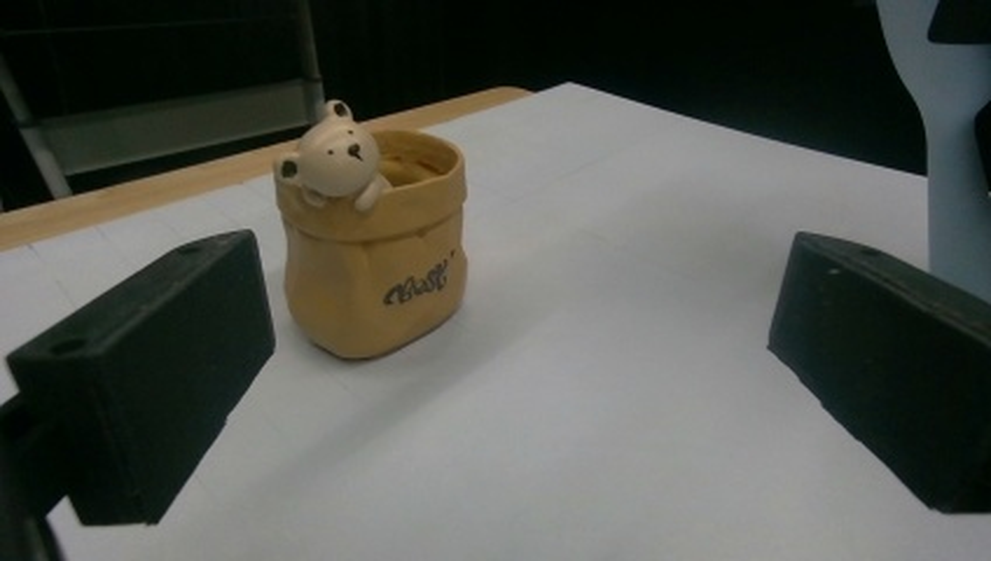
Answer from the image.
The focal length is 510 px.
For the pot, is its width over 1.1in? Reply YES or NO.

YES

